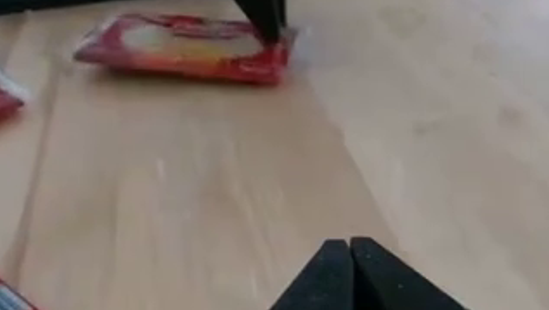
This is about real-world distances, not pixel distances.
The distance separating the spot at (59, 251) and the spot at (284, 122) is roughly 16 centimeters.
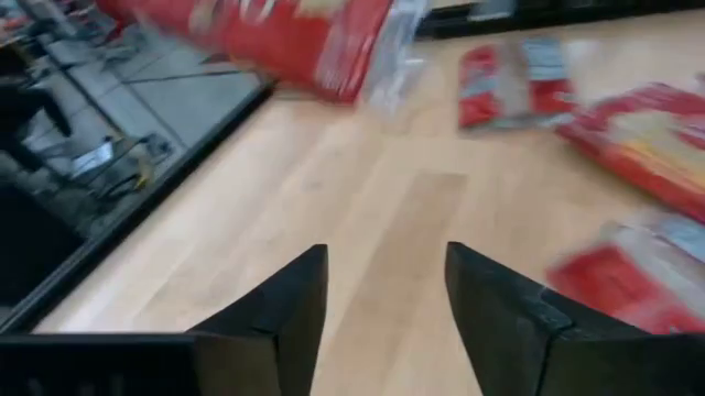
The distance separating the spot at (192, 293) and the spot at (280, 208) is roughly 11 centimeters.
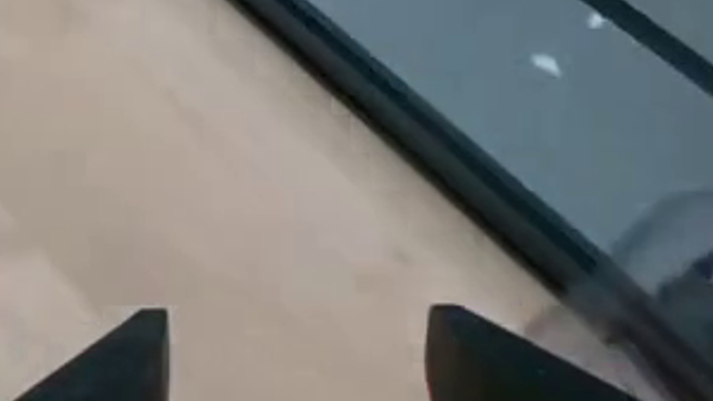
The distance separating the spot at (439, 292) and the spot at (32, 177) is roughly 19 centimeters.
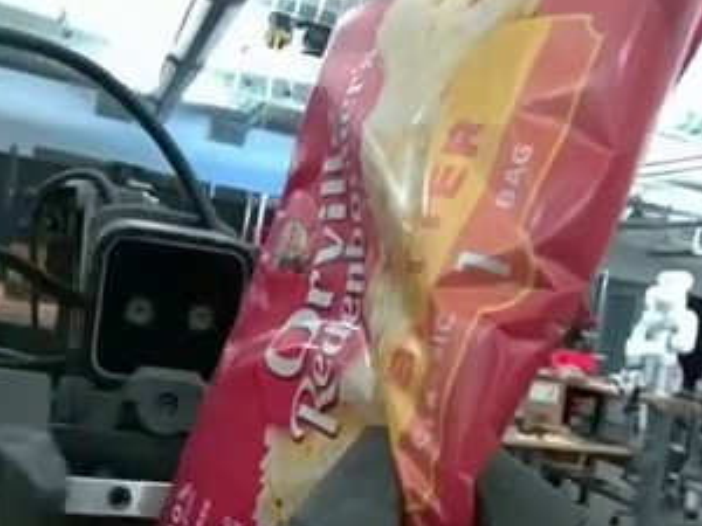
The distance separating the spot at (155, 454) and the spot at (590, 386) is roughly 381 centimeters.
